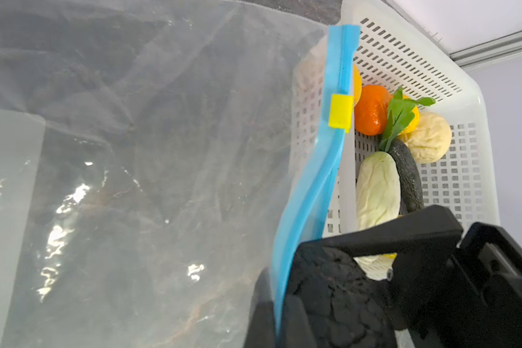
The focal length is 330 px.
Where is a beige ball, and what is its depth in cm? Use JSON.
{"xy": [427, 138], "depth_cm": 45.8}
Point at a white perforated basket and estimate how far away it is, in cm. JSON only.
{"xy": [476, 98], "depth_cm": 48.8}
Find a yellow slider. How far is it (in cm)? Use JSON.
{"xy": [341, 111], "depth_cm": 12.3}
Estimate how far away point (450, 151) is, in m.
0.500
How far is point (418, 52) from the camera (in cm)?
38.7
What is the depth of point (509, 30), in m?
0.694
